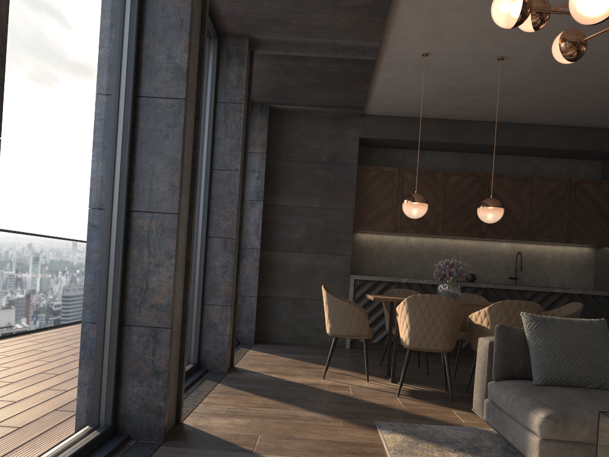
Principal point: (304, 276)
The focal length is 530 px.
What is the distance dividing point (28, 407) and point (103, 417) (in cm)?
76

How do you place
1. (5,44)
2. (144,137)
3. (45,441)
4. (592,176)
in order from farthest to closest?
(592,176) > (144,137) > (45,441) > (5,44)

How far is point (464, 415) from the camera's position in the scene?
3.75m

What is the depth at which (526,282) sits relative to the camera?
23.9 feet

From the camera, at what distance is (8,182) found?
176 centimetres

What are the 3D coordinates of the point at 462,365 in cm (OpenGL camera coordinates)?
(181, -102, -601)

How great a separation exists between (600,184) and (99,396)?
6.79 metres

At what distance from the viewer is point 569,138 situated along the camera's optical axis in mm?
6787

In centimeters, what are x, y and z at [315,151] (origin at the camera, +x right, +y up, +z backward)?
(14, 164, -688)

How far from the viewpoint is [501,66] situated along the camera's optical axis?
5.09 m

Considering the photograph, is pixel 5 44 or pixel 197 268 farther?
pixel 197 268

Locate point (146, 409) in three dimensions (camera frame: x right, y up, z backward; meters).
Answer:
(-0.83, -0.70, -2.76)

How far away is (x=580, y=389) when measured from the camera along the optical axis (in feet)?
9.71

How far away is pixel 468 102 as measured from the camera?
20.1 ft

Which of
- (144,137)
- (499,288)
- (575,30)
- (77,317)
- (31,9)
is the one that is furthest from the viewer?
(499,288)

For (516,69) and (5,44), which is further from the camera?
(516,69)

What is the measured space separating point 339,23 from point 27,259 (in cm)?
341

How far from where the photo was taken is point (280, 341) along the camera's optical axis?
6901 millimetres

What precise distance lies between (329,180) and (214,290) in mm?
2839

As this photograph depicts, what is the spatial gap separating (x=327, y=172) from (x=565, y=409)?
4835mm

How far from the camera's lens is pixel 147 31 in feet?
9.03

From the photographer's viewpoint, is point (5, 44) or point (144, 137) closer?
point (5, 44)

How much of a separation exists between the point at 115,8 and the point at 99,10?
0.19 meters
